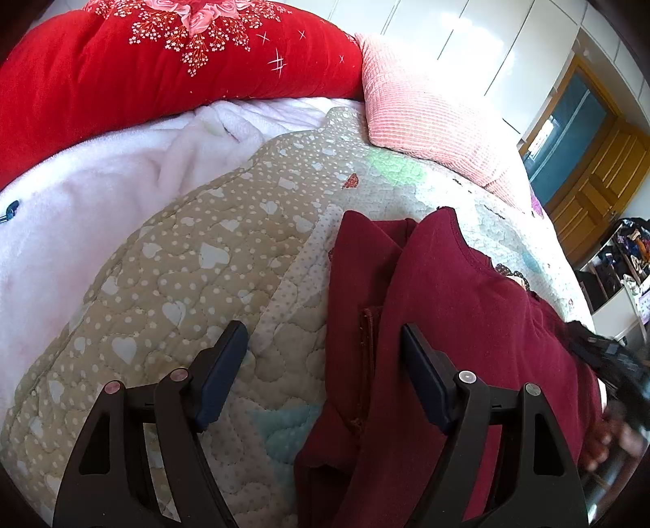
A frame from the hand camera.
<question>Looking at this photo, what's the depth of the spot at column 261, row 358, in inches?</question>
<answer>around 4.4 inches</answer>
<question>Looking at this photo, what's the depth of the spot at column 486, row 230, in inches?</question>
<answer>around 11.2 inches</answer>
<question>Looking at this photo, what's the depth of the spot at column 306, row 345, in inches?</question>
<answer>around 4.9 inches</answer>
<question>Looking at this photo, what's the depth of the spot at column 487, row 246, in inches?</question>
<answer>around 10.4 inches</answer>
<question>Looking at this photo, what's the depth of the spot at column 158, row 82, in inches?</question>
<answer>around 6.2 inches</answer>
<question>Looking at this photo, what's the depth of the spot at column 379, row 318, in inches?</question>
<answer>around 4.9 inches</answer>
